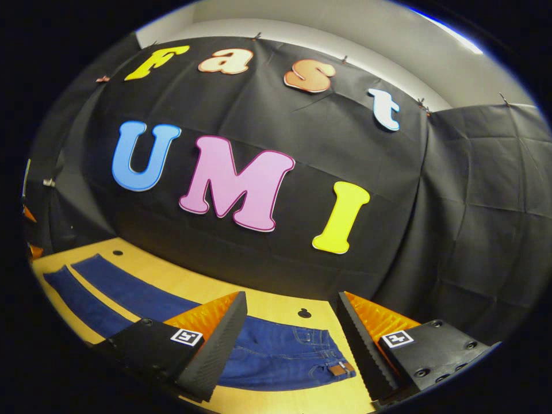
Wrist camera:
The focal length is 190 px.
How far does the table at (x=279, y=307) lie from the point of view of this shot?
A. 59 cm
B. 259 cm
C. 124 cm
D. 28 cm
A. 59 cm
Find the depth of pixel (x=351, y=190).
A. 116 cm
B. 63 cm
B. 63 cm
the camera and pixel (x=325, y=149) more than 100 cm apart?
A. Yes
B. No
B. No
What distance separates pixel (x=438, y=279) from the camera?
A. 86 cm
B. 27 cm
C. 48 cm
D. 152 cm
C. 48 cm
Does pixel (x=180, y=263) lie farther from the camera than pixel (x=284, y=346)?
A. Yes
B. No
A. Yes
How far is pixel (x=351, y=190) located from the table at (x=279, y=307)?
A. 39 cm
B. 57 cm
C. 27 cm
D. 19 cm
B. 57 cm
